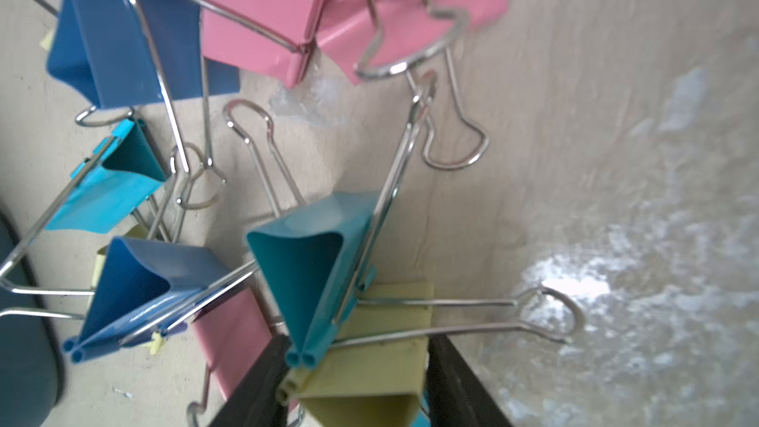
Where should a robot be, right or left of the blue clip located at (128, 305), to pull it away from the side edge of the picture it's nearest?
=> right
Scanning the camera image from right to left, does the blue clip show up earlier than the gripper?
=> no
